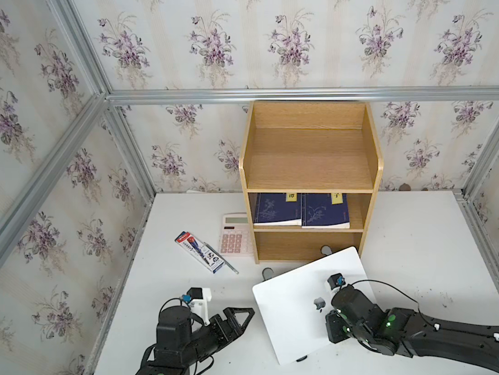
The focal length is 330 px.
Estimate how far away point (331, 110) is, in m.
0.903
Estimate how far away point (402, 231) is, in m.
1.117
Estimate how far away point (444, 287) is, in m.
0.994
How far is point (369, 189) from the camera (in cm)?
79.3
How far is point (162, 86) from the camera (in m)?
0.971
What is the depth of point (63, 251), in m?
0.820
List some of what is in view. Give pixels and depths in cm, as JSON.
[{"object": "pink calculator", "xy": [235, 240], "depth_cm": 106.7}, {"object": "aluminium frame profile", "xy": [106, 99], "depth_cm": 94.1}, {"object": "black laptop stand", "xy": [267, 273], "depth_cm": 87.0}, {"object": "wooden shelf unit", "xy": [311, 171], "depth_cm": 83.5}]
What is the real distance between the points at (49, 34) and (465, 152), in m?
1.229
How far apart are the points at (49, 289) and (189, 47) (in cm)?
69.5
